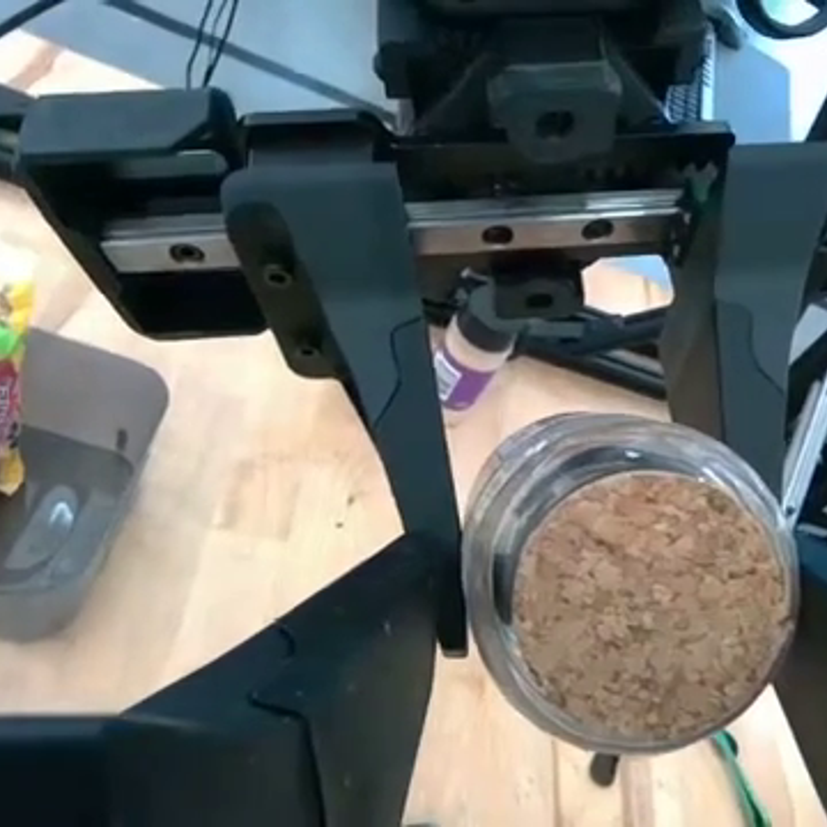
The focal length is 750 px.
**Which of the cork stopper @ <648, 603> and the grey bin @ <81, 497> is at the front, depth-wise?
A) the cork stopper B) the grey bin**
A

